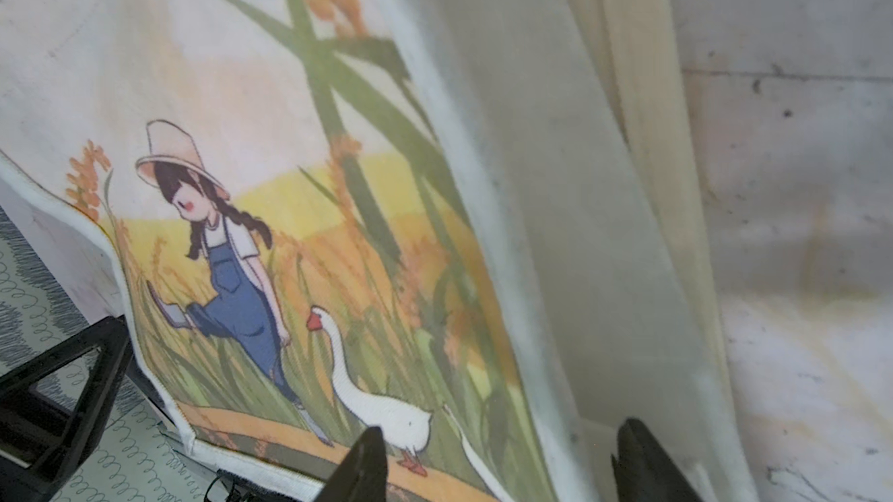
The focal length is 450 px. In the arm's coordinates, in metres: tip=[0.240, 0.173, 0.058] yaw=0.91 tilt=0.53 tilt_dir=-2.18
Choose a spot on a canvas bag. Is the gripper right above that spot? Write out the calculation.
Canvas bag: pixel (64, 67)
Spot straight below the gripper: (528, 399)
Offset right in the image ≈ -0.191 m
Offset up in the image ≈ 0.049 m
Image right, in the arm's axes = (cos(yaw), sin(yaw)) = (cos(0.91), sin(0.91)) = (0.614, 0.790)
Image up, in the arm's axes = (-sin(yaw), cos(yaw)) = (-0.790, 0.614)
Move = offset right * image right + offset up * image up = -0.191 * (0.614, 0.790) + 0.049 * (-0.790, 0.614) = (-0.156, -0.121) m
New position = tip + move = (0.240, 0.173) + (-0.156, -0.121) = (0.084, 0.052) m
Distance to move = sqrt((-0.156)^2 + (-0.121)^2) = 0.197 m
Lined up (within 0.02 m)? 0.197 >= 0.02, so no
